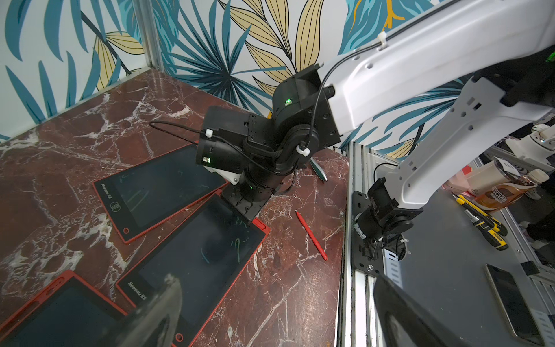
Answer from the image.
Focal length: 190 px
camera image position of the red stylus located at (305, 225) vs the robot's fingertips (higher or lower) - higher
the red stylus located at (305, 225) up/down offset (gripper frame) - 211 mm down
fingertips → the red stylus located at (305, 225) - 356 mm
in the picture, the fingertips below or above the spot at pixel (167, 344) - above
